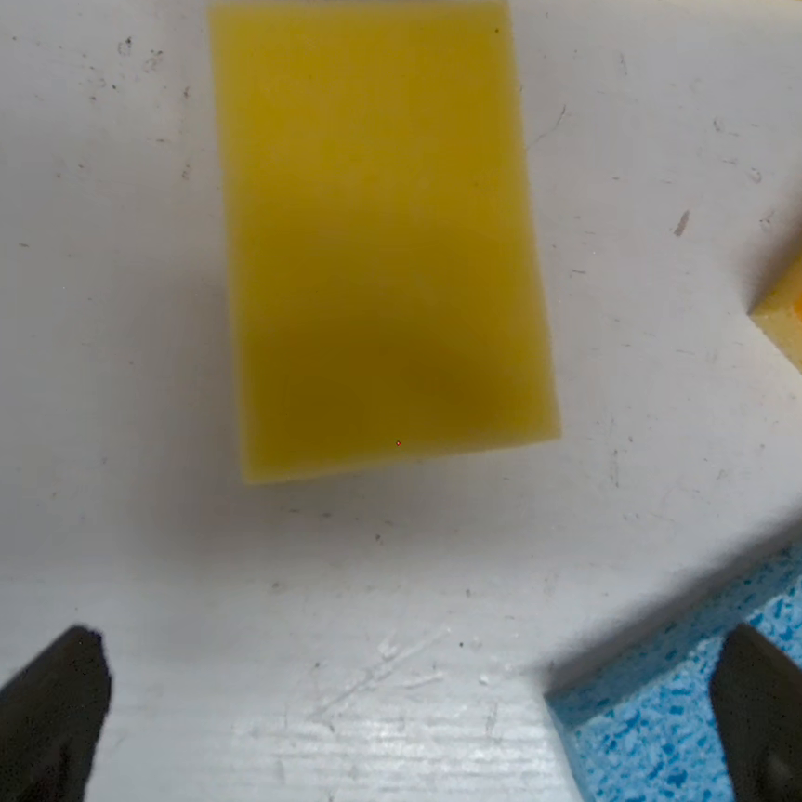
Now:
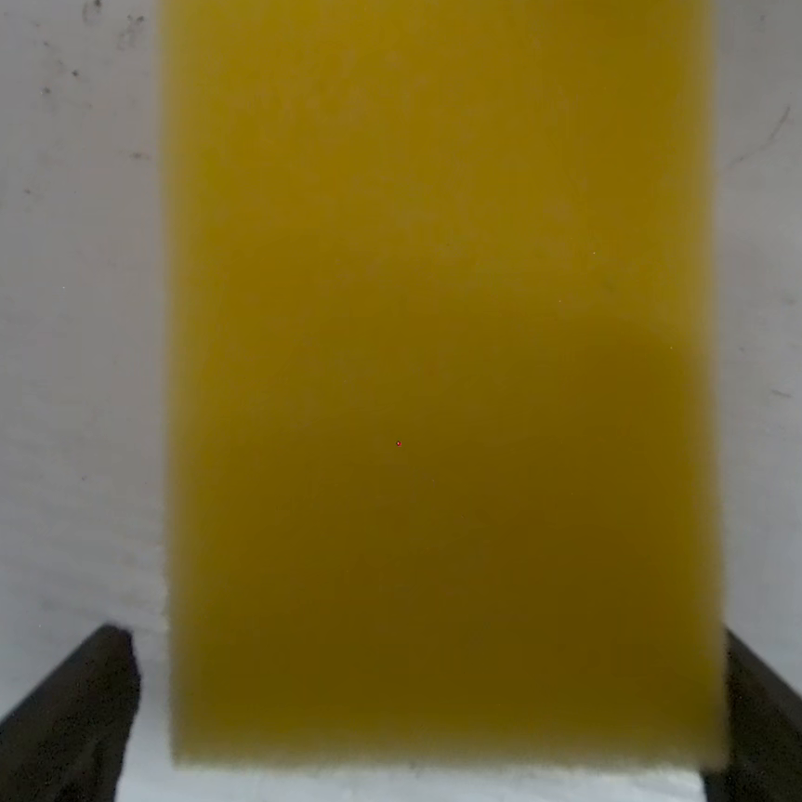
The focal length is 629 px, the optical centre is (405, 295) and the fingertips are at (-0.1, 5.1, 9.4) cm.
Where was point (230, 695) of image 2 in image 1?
[280, 442]
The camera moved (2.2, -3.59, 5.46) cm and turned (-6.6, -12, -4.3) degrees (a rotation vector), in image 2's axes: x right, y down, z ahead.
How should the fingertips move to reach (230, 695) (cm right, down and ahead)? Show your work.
In image 1: (280, 442)
Lens distortion: small
Corrected for the turn = (280, 442) rotated by (6.6, 12, 4.3) degrees = (407, 360)
Parallax in y = 360 − 695 = -335 px
Pixels from centre = 360 − 295 = 65 px
Depth = (focal length × move down − pixels from centre × move ahead) / parallax = (629 × (-3.59) − 65 × 5.46) / (-335) = (-2258.11 − 354.9) / (-335) = -2613.01 / (-335) = 7.8 cm
Right of the camera ≈ -2.2 cm
Down from the camera ≈ 4.7 cm
From the fingertips = (right, down, depth) − fingertips = (-2.2, 4.7, 7.8) − (-0.1, 5.1, 9.4) = (-2.1, -0.4, -1.6) cm
Would the fingertips close on that exact spot? maybe
